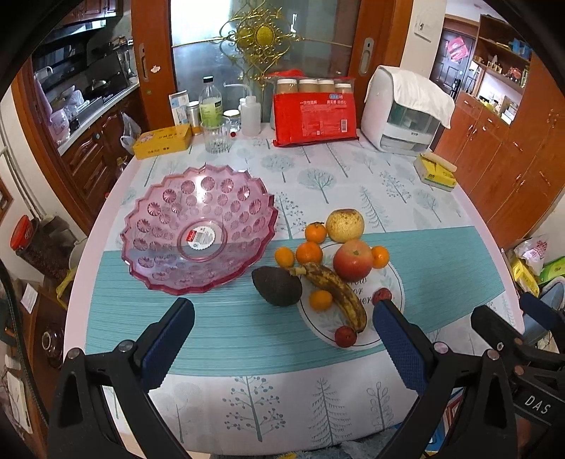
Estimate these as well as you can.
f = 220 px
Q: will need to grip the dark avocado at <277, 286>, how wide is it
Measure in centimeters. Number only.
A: 7.0
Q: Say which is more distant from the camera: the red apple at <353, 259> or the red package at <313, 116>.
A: red package
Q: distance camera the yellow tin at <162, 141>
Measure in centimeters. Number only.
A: 53.3
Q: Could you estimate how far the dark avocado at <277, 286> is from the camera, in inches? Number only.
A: 11.6
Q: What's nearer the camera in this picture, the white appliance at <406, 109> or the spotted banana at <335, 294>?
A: spotted banana
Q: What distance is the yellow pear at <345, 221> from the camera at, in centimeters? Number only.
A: 36.9
